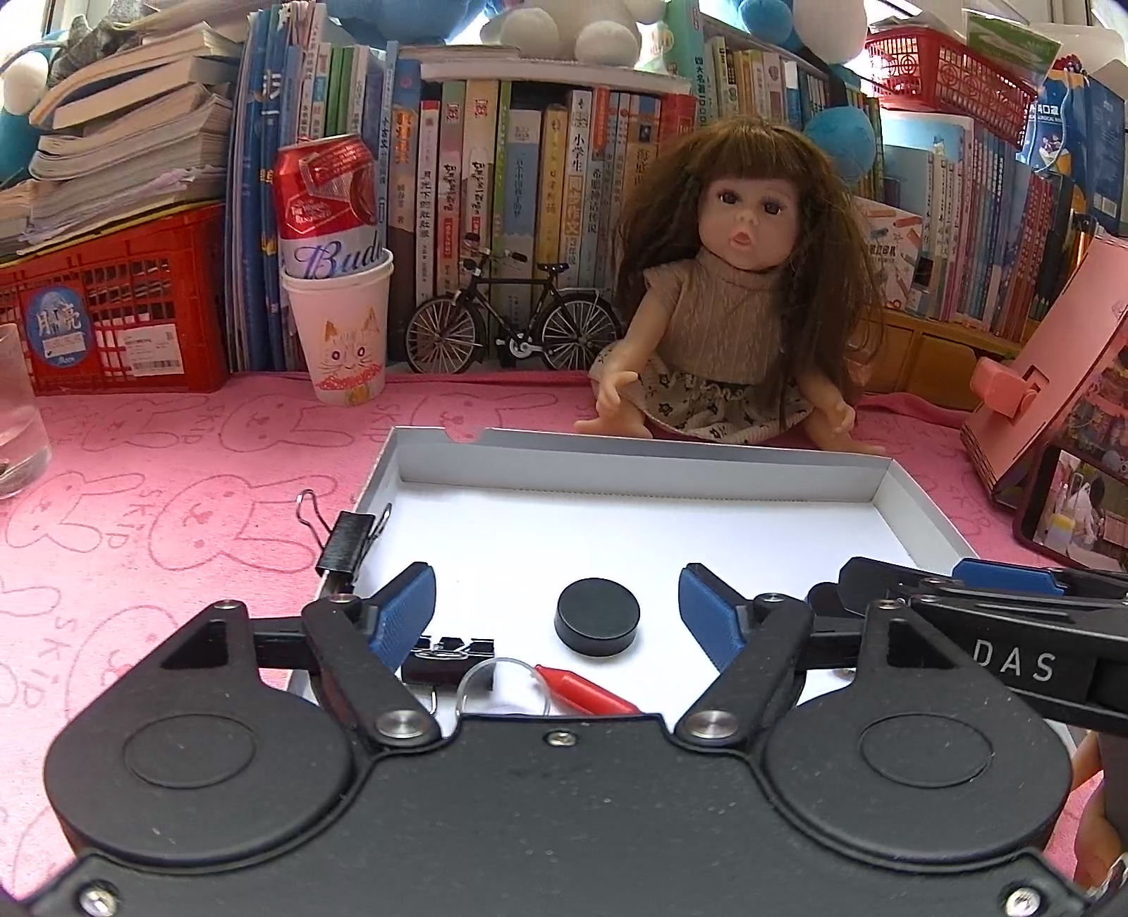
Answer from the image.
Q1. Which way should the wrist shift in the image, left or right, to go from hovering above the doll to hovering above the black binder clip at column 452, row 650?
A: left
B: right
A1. A

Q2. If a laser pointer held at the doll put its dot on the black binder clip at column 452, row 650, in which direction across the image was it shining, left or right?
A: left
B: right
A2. A

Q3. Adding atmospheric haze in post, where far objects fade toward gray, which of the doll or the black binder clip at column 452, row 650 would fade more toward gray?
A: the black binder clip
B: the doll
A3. B

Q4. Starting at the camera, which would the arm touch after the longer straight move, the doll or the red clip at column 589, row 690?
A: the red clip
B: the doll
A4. B

